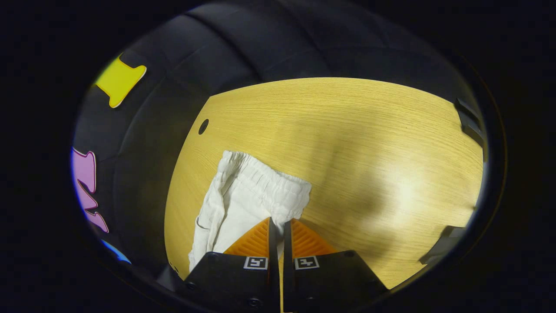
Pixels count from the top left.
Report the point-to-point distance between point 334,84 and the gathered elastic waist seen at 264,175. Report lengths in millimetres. 183
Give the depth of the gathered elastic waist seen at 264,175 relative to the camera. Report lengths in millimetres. 166
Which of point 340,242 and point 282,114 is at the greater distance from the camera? point 282,114
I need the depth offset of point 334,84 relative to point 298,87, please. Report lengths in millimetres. -39
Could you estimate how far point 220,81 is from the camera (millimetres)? 449
